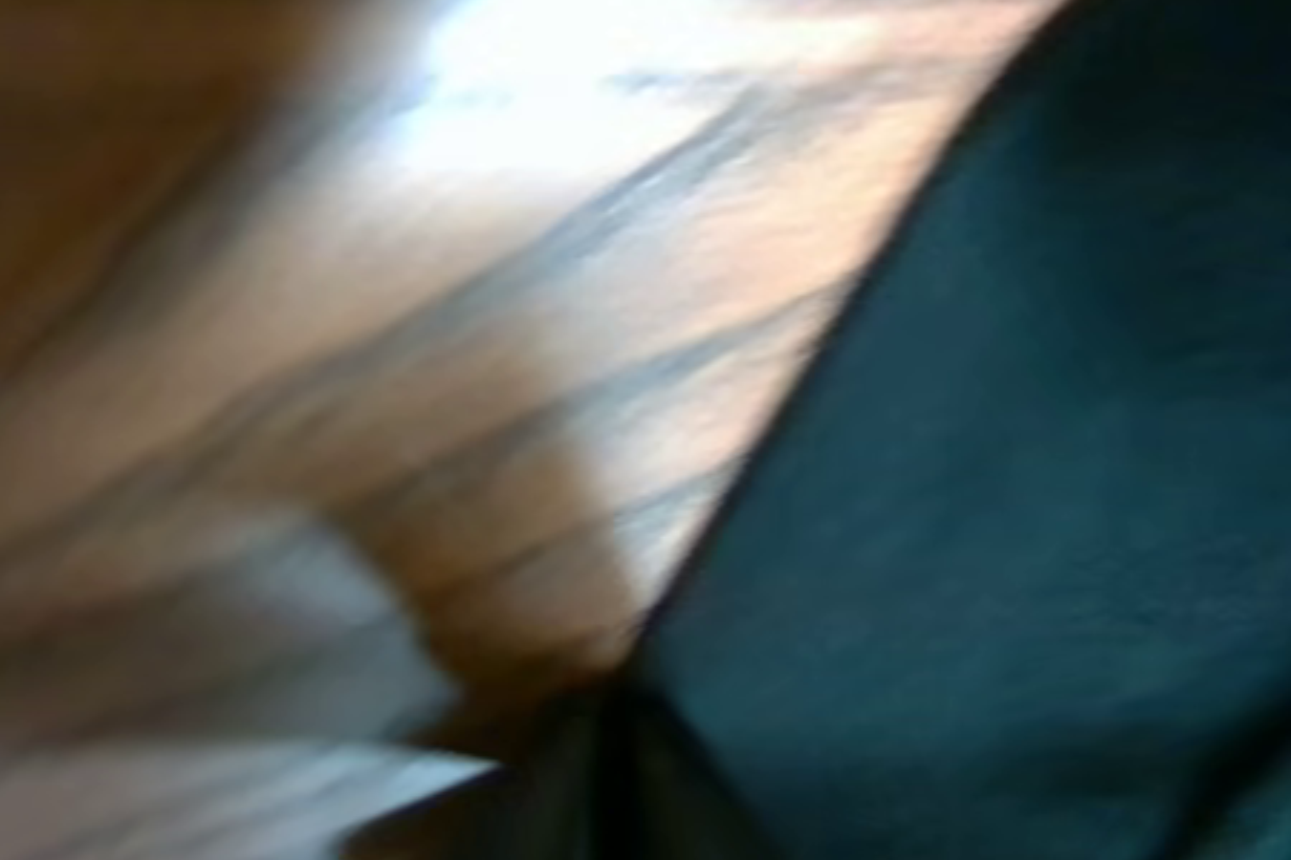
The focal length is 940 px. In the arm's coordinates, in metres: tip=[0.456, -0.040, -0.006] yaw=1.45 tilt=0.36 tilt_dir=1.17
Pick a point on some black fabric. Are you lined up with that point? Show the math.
Black fabric: at (1088, 646)
Going straight down, the gripper lands at: (609, 739)
Offset right in the image ≈ 0.062 m
Offset up in the image ≈ -0.006 m (measured parallel to the ground, though from here the point appears above the landing spot)
Image right, in the arm's axes = (cos(yaw), sin(yaw)) = (cos(1.45), sin(1.45)) = (0.121, 0.993)
Image up, in the arm's axes = (-sin(yaw), cos(yaw)) = (-0.993, 0.121)
Move = offset right × image right + offset up × image up = 0.062 × (0.121, 0.993) + (-0.006) × (-0.993, 0.121) = (0.013, 0.061) m
Goal = tip + move = (0.456, -0.040) + (0.013, 0.061) = (0.469, 0.021) m
Distance to move = √(0.013² + 0.061²) = 0.062 m
Lined up (within 0.02 m)? 0.062 ≥ 0.02, so no
